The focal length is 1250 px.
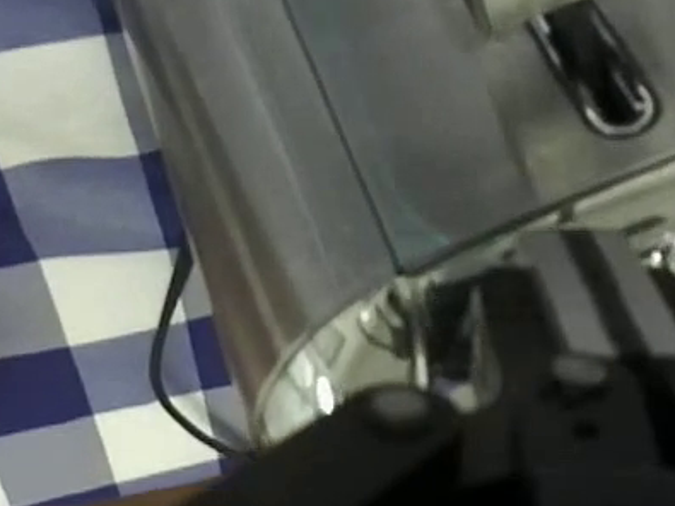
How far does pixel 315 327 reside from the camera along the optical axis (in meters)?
0.202

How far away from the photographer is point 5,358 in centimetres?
43.7

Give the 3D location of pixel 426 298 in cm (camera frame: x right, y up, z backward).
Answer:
(1.4, -0.7, -19.4)

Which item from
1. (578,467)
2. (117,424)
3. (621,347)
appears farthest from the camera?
(117,424)

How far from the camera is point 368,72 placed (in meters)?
0.214

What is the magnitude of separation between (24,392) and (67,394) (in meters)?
0.015

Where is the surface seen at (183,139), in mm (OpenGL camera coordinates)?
(-30, 23, -247)

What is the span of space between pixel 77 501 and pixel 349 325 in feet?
1.101

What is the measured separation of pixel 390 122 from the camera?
207 mm

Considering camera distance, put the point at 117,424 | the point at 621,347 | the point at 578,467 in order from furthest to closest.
the point at 117,424 > the point at 621,347 > the point at 578,467

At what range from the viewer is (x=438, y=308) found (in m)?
0.194

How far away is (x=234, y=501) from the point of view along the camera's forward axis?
11.0 cm

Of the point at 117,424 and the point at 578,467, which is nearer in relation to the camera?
the point at 578,467

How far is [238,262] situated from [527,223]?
0.058m

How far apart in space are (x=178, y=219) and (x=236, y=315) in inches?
7.45

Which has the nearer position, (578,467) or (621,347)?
(578,467)

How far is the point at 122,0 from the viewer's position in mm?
281

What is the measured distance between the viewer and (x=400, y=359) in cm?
19.9

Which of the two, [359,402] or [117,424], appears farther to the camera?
[117,424]

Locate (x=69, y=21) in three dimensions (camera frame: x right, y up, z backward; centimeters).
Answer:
(-7.4, 6.4, -34.3)

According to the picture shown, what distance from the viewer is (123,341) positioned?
447 millimetres

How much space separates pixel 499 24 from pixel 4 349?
0.939 ft
